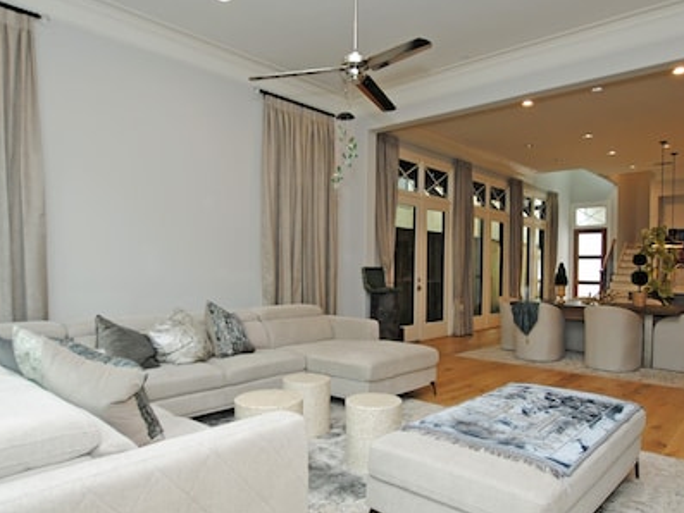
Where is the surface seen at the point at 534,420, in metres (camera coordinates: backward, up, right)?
(-2.32, -0.80, 0.94)

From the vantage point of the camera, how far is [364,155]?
6361 mm

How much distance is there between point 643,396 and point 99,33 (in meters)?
5.81

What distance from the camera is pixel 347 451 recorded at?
295cm

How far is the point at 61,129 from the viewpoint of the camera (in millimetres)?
4031

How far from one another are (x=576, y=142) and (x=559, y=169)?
2.31 metres

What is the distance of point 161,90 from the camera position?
466 cm

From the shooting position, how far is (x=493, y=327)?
916cm

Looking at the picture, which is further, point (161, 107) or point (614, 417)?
point (161, 107)

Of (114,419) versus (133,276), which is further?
(133,276)

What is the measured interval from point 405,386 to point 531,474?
92.8 inches

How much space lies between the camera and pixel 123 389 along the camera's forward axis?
5.76 ft

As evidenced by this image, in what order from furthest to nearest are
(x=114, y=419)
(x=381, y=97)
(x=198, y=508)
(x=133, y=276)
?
(x=133, y=276), (x=381, y=97), (x=114, y=419), (x=198, y=508)

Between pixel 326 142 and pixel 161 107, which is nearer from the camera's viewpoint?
pixel 161 107

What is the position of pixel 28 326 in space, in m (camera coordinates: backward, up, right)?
(-3.34, -0.47, -2.08)

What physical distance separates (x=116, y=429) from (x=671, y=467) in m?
3.15

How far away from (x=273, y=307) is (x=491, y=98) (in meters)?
3.08

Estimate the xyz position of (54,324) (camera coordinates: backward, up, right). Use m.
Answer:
(-3.47, -0.48, -1.99)

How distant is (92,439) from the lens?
1.41 meters

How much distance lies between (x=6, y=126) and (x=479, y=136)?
5879 mm

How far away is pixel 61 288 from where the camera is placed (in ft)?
13.2

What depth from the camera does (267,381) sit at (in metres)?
3.94

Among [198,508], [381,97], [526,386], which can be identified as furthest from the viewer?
[381,97]
